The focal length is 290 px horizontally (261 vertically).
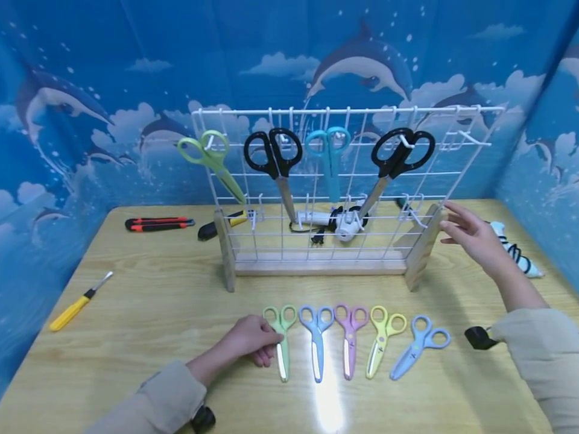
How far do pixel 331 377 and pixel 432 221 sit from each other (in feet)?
1.048

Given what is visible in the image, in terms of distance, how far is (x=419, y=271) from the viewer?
53.3cm

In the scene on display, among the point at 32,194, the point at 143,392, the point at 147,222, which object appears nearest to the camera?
the point at 143,392

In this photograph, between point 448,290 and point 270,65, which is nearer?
point 270,65

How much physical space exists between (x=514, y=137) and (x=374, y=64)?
0.388 m

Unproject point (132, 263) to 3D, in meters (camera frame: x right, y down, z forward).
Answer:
(-0.336, 0.110, 0.600)

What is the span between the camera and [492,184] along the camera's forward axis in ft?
2.481

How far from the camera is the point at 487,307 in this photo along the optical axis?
0.538 meters

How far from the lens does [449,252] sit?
0.639 metres

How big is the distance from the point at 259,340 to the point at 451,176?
615 mm

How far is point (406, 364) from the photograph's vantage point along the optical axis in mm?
464

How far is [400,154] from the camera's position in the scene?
35.6 cm

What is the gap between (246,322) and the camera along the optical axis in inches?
17.78

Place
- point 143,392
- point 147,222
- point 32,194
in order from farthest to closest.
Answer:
point 147,222 > point 32,194 > point 143,392

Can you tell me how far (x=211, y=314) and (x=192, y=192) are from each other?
34.0cm

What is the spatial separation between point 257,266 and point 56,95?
1.732ft

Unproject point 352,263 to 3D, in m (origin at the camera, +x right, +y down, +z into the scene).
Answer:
(0.125, 0.102, 0.579)

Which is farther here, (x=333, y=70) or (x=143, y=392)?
(x=333, y=70)

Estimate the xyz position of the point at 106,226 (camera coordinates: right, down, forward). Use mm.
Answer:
(-444, 26, 676)

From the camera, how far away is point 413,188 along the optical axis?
0.728 m

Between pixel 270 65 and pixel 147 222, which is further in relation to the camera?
pixel 147 222

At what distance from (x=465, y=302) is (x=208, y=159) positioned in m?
0.535

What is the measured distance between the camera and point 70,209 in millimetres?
558
